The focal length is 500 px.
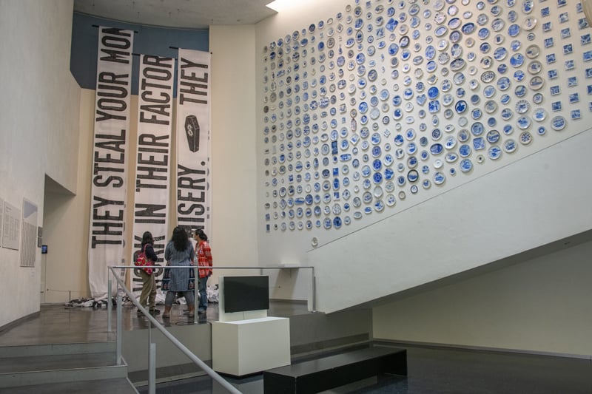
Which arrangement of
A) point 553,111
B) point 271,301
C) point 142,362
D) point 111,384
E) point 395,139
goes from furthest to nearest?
point 271,301
point 395,139
point 553,111
point 142,362
point 111,384

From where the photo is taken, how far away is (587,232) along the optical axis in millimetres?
5777

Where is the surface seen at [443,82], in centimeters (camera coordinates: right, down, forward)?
(256, -199, 865)

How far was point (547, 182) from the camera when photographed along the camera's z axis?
234 inches

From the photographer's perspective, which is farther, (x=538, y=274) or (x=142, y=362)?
(x=538, y=274)

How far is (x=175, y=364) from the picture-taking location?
6480 millimetres

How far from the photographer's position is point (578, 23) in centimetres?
719

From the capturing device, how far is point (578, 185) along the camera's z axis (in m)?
5.70

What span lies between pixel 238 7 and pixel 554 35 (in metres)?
7.08

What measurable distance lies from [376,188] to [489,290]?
267cm

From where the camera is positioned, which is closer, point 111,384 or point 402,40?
point 111,384

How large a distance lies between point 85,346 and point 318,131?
6677 mm

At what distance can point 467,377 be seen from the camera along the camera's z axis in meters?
6.30

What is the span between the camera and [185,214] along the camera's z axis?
38.0 ft

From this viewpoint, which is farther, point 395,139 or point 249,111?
point 249,111

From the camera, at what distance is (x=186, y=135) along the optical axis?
38.9 ft

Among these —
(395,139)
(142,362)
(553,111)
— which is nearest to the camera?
(142,362)

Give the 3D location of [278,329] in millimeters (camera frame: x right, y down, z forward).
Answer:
(-246, 1874, 7047)

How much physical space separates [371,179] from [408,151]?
93cm

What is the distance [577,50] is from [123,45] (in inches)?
377

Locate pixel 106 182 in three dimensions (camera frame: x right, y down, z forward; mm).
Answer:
(-4282, -334, 11234)

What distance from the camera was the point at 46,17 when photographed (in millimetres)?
8656

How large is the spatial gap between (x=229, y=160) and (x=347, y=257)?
5.23 m
